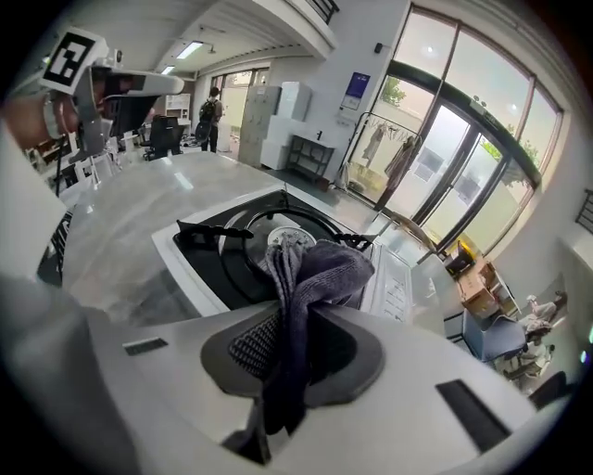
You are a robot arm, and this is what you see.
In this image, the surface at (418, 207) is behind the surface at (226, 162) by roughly 154 cm.
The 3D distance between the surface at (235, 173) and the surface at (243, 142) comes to 319 cm.
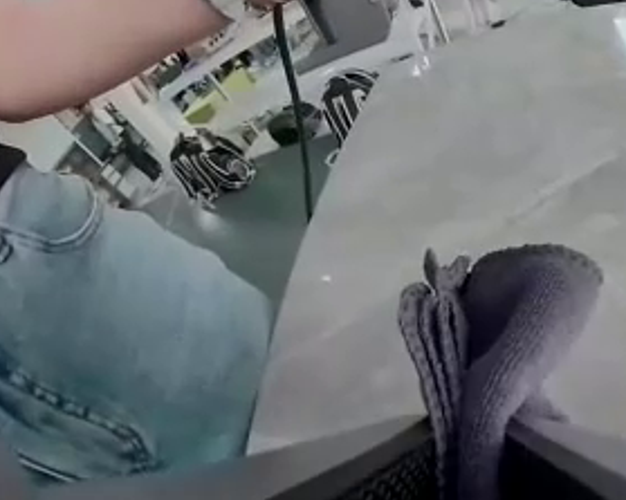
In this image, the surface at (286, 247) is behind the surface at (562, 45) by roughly 157 cm.
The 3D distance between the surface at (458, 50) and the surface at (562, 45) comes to 16 cm.
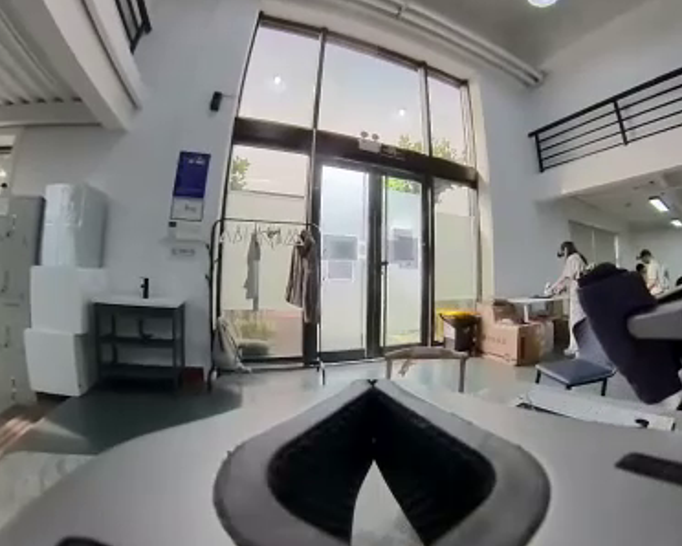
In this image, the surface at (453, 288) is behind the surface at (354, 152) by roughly 53 cm.
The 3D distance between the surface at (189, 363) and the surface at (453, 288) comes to 326 cm.
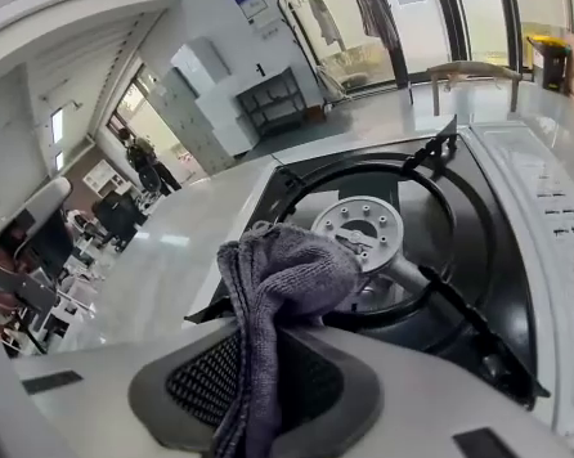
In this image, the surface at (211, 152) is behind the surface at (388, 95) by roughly 98 cm.
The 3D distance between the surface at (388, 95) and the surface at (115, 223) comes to 362 cm.
